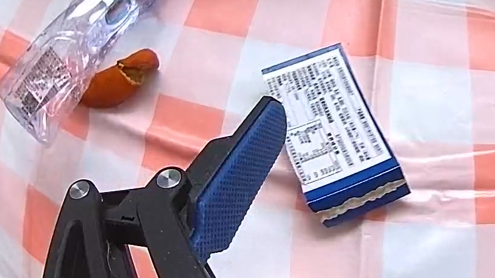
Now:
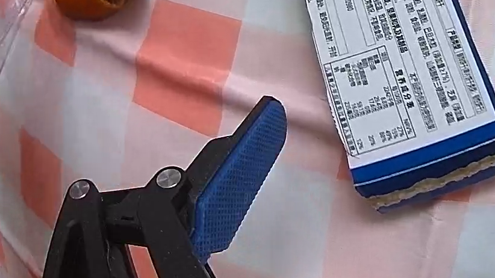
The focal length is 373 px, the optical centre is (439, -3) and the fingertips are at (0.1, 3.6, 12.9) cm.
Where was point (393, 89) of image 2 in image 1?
[326, 144]
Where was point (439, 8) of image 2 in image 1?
[351, 96]
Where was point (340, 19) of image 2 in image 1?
[291, 105]
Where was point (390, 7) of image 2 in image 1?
[321, 97]
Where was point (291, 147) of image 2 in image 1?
[264, 190]
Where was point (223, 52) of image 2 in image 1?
[212, 130]
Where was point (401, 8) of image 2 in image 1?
[328, 97]
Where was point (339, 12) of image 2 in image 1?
[290, 101]
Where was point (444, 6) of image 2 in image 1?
[353, 95]
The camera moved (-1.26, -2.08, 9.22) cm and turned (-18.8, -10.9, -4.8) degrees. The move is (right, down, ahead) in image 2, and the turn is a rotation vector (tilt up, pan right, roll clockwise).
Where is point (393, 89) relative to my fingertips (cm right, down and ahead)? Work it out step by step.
Match in image 1: (326, 144)
Lens distortion: too large to triangulate
Depth ≈ 12.6 cm
Right of the camera = (x - centre x) * depth / focal length = (393 - 439) * 12.6 / 373 = -1.6 cm
Down from the camera = (y - centre y) * depth / focal length = (89 - (-3)) * 12.6 / 373 = 3.1 cm
Offset = (right, down, depth) - fingertips = (-1.6, 3.1, 12.6) - (0.1, 3.6, 12.9) = (-1.7, -0.5, -0.3) cm
Would the fingertips close on that exact spot? yes
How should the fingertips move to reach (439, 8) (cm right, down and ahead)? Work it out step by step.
Match in image 1: (351, 96)
Lens distortion: too large to triangulate
Depth ≈ 13.8 cm
Right of the camera = (x - centre x) * depth / focal length = (439 - 439) * 13.8 / 373 = 0.0 cm
Down from the camera = (y - centre y) * depth / focal length = (8 - (-3)) * 13.8 / 373 = 0.4 cm
Offset = (right, down, depth) - fingertips = (0.0, 0.4, 13.8) - (0.1, 3.6, 12.9) = (-0.1, -3.2, 0.9) cm
Would the fingertips close on that exact spot? no
